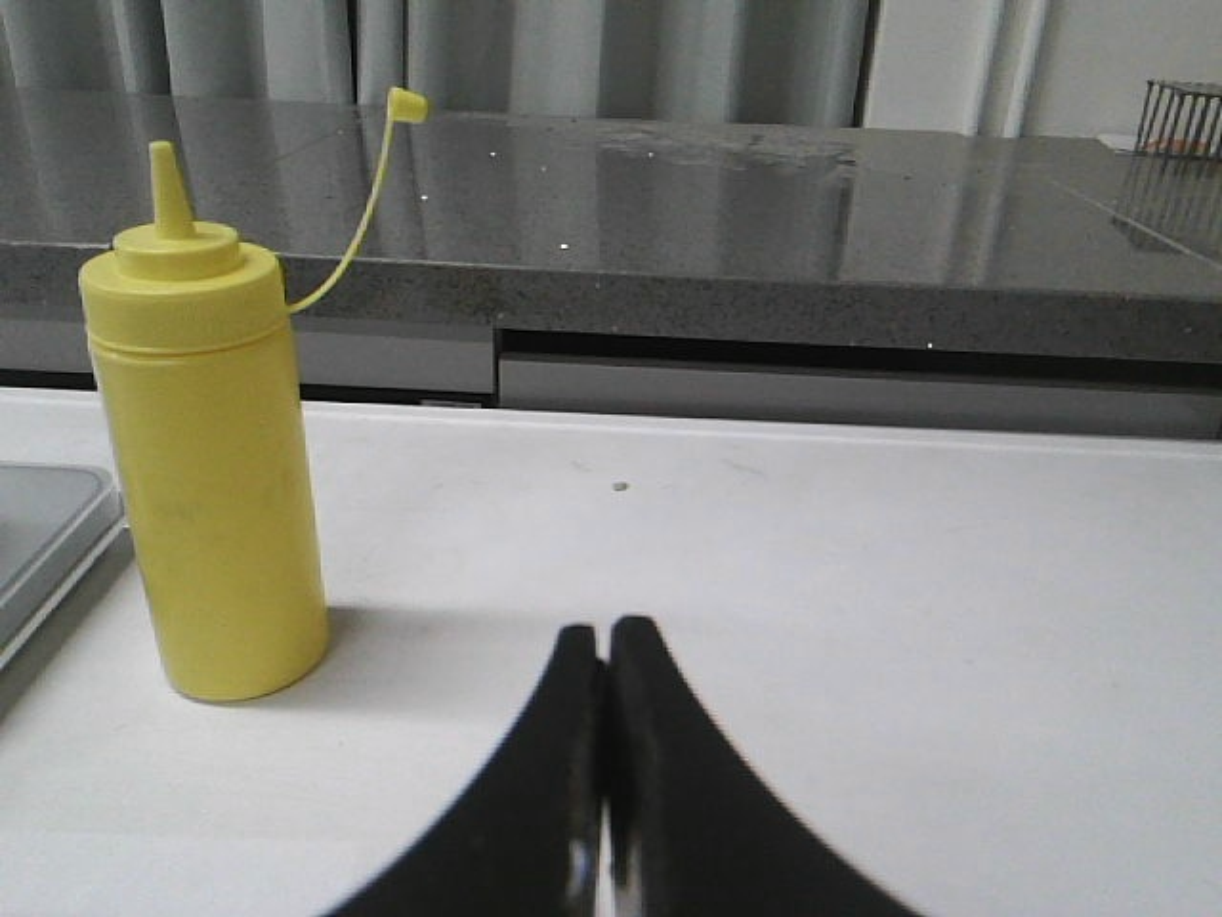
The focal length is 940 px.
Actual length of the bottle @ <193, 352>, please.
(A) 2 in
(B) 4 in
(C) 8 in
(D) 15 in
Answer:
C
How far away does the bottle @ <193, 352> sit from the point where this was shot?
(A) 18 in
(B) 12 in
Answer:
B
